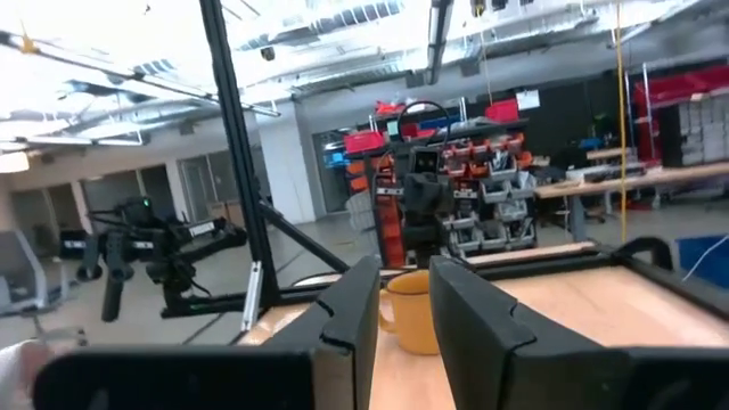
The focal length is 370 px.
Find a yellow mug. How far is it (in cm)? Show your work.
Location: (414, 343)
Opposite edges: (400, 275), (411, 352)
Size in pixels = sqrt((411 - 400)^2 + (352 - 275)^2) = 78 px
Real size ≈ 11.6 cm
Depth = focal length * real size / size in pixels = 370 * 11.6 / 78 = 55.0 cm
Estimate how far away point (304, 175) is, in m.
5.594
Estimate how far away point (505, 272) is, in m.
0.742
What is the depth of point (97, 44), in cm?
365.8
